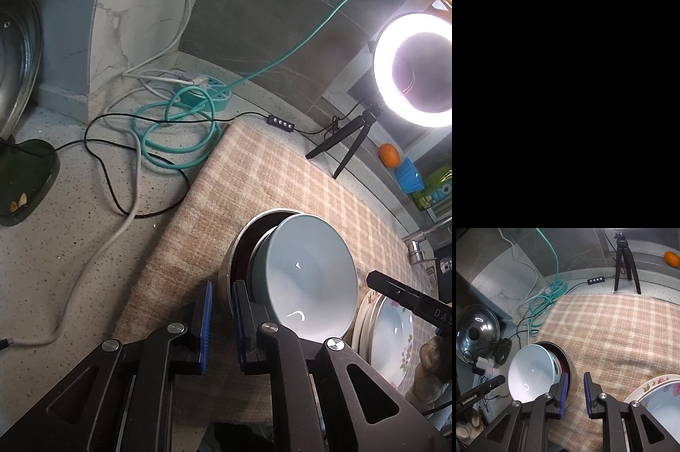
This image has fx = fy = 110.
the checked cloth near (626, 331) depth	0.21 m.
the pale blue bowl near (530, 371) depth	0.16 m.
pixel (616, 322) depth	0.23 m.
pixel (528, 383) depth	0.16 m.
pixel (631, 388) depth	0.16 m.
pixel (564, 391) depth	0.08 m.
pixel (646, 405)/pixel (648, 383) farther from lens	Pixel (648, 383).
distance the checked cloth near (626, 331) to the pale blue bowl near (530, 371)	0.21 m.
